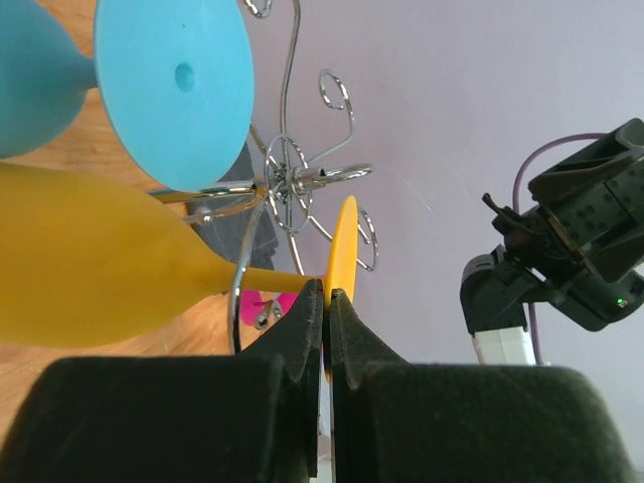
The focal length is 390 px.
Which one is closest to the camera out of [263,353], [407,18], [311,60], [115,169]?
[263,353]

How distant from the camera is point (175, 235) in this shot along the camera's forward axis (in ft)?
0.52

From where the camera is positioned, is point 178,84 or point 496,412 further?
point 178,84

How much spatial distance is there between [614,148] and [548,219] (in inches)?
2.68

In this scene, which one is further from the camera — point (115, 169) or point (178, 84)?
point (115, 169)

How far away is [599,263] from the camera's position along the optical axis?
0.28 metres

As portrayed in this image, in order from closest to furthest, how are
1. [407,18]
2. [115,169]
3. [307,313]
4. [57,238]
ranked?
[307,313]
[57,238]
[115,169]
[407,18]

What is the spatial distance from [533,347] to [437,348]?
0.37 meters

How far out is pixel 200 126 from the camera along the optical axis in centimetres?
13.6

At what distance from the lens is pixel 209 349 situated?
61.0 cm

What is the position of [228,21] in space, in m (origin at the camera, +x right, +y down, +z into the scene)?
(-0.037, -0.084, 0.147)

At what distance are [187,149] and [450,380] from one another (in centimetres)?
12.2

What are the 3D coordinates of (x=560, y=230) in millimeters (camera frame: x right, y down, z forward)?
(177, -11, 296)

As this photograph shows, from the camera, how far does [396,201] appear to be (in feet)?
2.37

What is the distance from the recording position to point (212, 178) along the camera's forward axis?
0.479 feet

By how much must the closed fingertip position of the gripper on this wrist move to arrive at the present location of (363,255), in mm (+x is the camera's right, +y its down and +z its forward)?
(70, 1, 619)

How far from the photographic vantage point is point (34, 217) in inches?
5.49

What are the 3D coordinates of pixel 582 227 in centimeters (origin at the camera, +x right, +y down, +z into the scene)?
(18.8, -1.3, 28.7)

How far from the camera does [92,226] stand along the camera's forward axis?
144mm

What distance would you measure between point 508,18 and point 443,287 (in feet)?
1.47

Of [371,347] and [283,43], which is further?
[283,43]

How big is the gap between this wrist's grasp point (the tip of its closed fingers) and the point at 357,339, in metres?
0.06

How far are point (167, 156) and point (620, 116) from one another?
0.67 metres

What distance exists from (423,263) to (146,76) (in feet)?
2.18

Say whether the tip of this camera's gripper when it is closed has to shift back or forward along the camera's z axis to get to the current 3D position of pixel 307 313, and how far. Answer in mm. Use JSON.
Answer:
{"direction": "back", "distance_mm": 39}

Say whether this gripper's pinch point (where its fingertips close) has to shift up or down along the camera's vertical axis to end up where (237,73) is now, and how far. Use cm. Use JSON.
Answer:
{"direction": "up", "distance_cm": 8.5}

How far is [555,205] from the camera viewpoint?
29.1 cm
